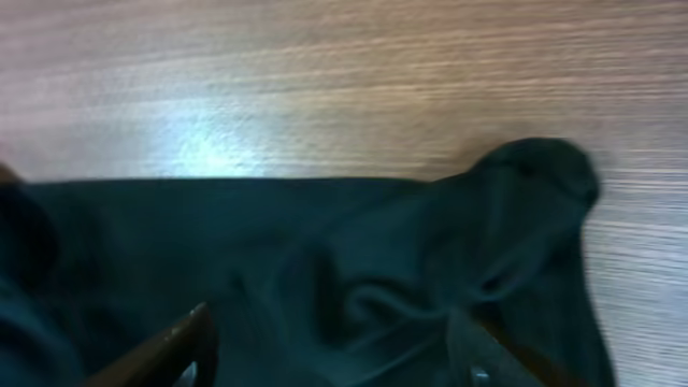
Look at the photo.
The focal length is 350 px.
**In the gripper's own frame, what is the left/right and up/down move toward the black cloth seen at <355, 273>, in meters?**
right: 0.008 and down: 0.055

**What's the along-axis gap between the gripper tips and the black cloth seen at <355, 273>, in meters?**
0.092

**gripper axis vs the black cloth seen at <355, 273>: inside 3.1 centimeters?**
No.

